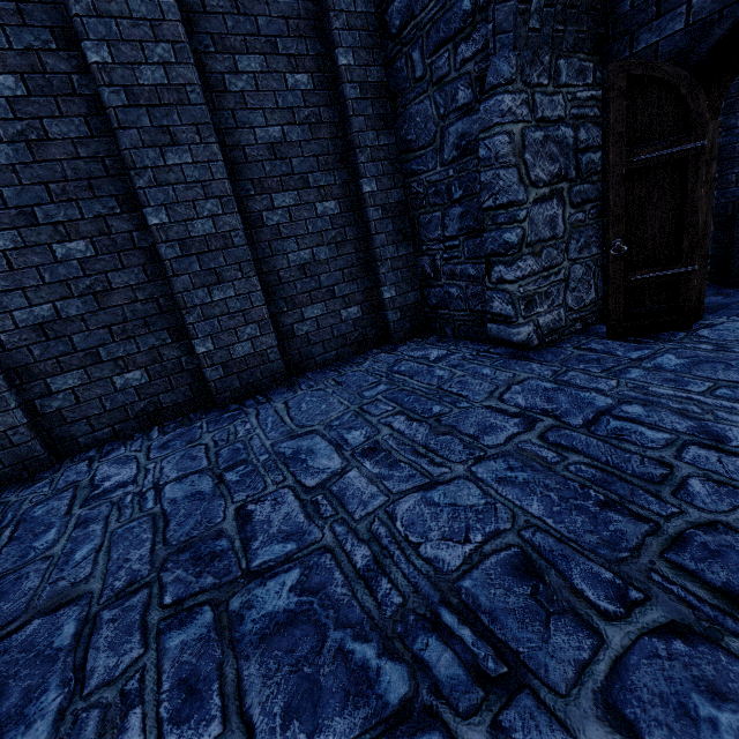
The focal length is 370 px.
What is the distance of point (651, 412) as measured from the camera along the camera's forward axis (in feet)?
8.99

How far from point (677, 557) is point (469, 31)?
4779 millimetres

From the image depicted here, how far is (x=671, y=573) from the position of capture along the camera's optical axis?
5.25 ft

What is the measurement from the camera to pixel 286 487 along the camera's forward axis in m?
2.79

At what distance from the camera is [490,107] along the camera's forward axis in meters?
3.59

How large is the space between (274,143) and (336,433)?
148 inches

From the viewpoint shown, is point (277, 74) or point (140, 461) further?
point (277, 74)

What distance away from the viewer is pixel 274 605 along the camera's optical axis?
1854 millimetres

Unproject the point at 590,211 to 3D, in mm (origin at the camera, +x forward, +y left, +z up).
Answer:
(4332, -2592, 1848)

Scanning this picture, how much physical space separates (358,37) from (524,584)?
6.10 meters

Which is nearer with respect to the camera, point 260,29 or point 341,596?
point 341,596

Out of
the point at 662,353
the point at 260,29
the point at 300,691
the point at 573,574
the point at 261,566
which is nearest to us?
the point at 300,691

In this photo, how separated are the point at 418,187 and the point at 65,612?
5530 mm

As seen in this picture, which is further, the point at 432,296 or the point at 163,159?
the point at 432,296

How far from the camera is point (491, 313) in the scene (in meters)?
4.44

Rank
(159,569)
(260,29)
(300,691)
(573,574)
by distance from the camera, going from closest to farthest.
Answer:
(300,691) → (573,574) → (159,569) → (260,29)

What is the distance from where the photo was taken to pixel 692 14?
327 centimetres

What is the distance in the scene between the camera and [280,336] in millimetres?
5168

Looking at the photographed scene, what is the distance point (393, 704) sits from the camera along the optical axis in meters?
1.36

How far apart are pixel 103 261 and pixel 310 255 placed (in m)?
2.40

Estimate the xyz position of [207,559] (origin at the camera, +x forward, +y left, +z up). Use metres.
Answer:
(2.25, 0.99, -1.16)

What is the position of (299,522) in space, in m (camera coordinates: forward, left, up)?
(2.40, 0.45, -0.99)

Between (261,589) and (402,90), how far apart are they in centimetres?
569
